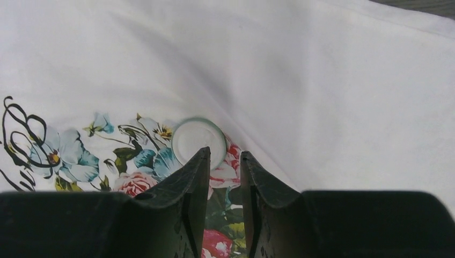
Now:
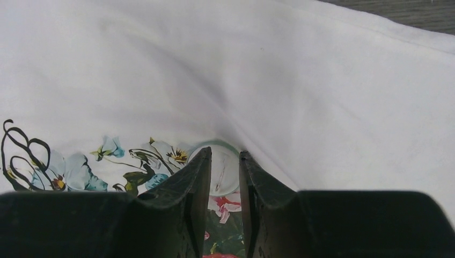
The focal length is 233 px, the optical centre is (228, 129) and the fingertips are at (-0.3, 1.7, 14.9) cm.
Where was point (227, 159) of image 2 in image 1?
[209, 135]
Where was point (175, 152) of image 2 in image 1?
[161, 129]
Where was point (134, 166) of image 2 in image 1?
[123, 142]
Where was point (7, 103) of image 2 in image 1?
[7, 80]
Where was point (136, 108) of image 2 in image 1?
[124, 85]
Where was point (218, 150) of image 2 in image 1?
[201, 127]
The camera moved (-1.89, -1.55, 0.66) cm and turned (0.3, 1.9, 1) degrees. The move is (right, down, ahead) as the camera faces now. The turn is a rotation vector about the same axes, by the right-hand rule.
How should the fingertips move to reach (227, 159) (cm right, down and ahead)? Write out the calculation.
In image 1: (209, 135)
Lens distortion: small
Corrected for the turn = (209, 135) rotated by (-0.3, -1.9, -1) degrees = (201, 137)
Disparity in x = 201 - 227 = -26 px
Pixels from centre = 201 - 228 = -27 px
Depth = (focal length * move right - pixels from centre * move ahead) / disparity = (233 * (-1.89) - (-27) * 0.66) / (-26) = (-440.37 - (-17.82)) / (-26) = -422.55 / (-26) = 16.3 cm
Right of the camera = (x - centre x) * depth / focal length = (227 - 228) * 16.3 / 233 = -0.1 cm
Down from the camera = (y - centre y) * depth / focal length = (159 - 129) * 16.3 / 233 = 2.1 cm
Offset = (right, down, depth) - fingertips = (-0.1, 2.1, 16.3) - (-0.3, 1.7, 14.9) = (0.2, 0.4, 1.4) cm
Between the fingers? maybe
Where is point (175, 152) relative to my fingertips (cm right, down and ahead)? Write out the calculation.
In image 1: (161, 129)
Lens distortion: small
Corrected for the turn = (161, 129) rotated by (-0.3, -1.9, -1) degrees = (153, 131)
Disparity in x = 153 - 175 = -22 px
Pixels from centre = 153 - 228 = -75 px
Depth = (focal length * move right - pixels from centre * move ahead) / disparity = (233 * (-1.89) - (-75) * 0.66) / (-22) = (-440.37 - (-49.5)) / (-22) = -390.87 / (-22) = 17.8 cm
Right of the camera = (x - centre x) * depth / focal length = (175 - 228) * 17.8 / 233 = -4.0 cm
Down from the camera = (y - centre y) * depth / focal length = (152 - 129) * 17.8 / 233 = 1.8 cm
Offset = (right, down, depth) - fingertips = (-4.0, 1.8, 17.8) - (-0.3, 1.7, 14.9) = (-3.7, 0.1, 2.9) cm
Between the fingers? no
